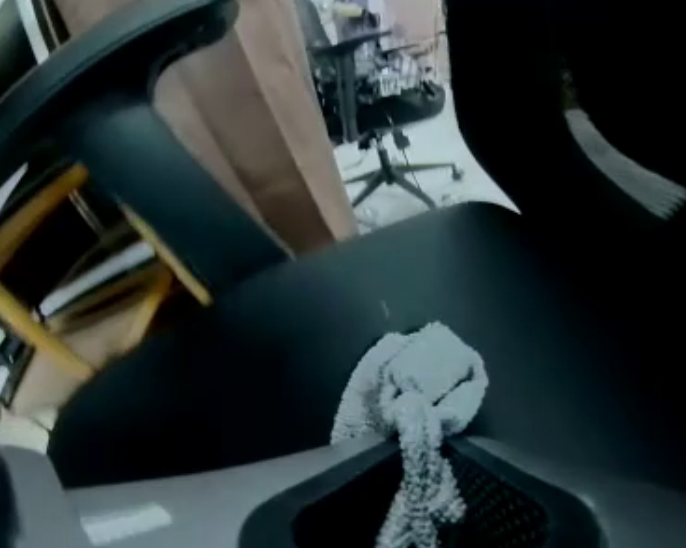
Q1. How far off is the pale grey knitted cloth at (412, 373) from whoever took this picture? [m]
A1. I'd estimate 0.106 metres.

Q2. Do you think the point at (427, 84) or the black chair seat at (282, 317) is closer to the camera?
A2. The black chair seat at (282, 317) is in front.

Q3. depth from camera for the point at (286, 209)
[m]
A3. Around 0.524 metres.

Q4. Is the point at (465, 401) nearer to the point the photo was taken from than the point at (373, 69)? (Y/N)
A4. Y

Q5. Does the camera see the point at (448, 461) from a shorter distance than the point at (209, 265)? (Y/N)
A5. Y

